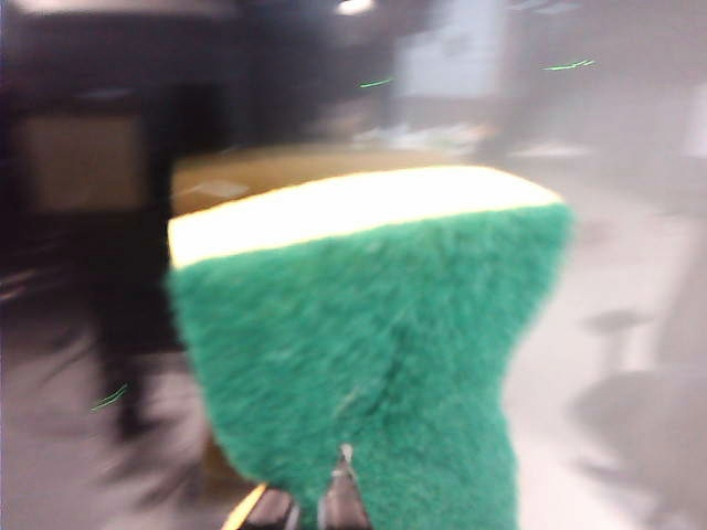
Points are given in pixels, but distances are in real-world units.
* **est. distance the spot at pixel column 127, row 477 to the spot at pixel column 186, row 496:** 3.8 in
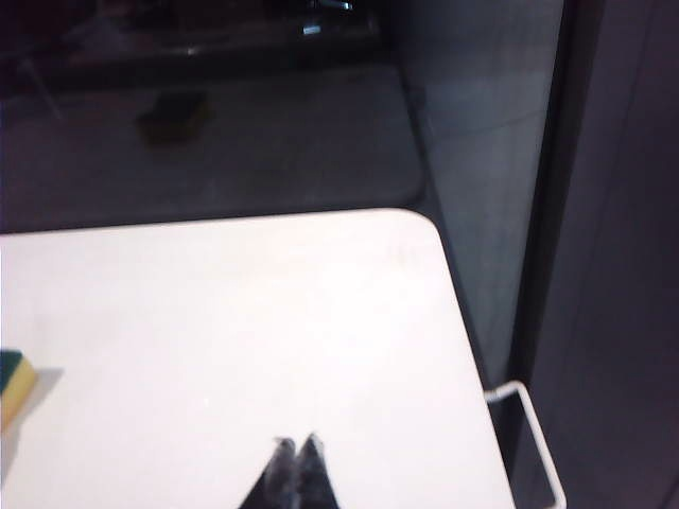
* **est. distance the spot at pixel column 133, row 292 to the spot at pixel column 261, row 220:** 5.2 in
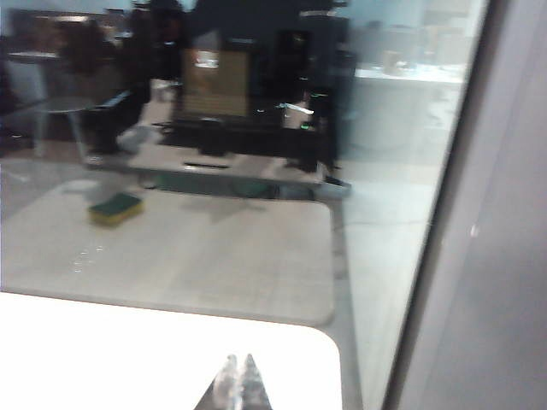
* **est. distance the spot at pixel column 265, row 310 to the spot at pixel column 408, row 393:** 10.0 in
